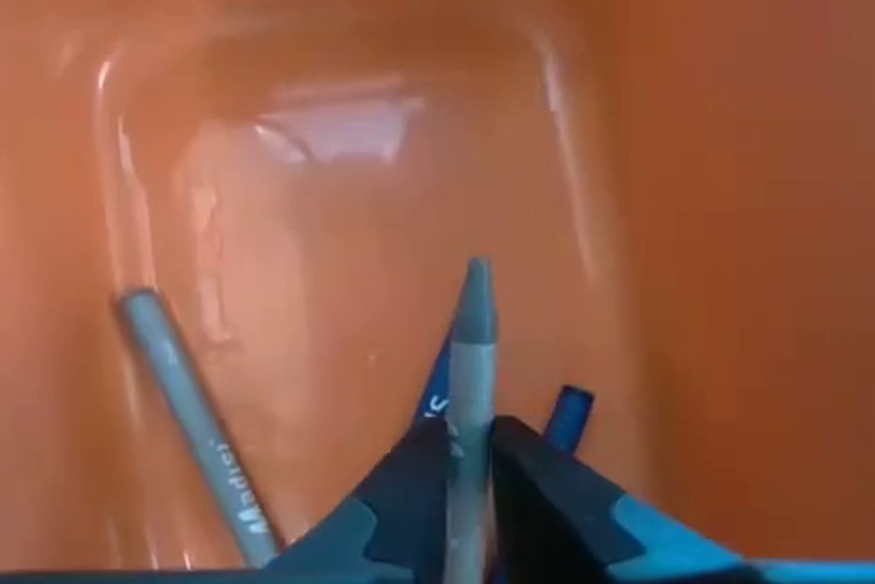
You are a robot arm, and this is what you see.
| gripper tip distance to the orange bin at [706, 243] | 0.056 m |
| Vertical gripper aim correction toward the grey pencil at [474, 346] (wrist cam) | up |
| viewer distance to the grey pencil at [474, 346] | 0.106 m |
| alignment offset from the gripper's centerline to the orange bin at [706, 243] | right 0.043 m / up 0.033 m |
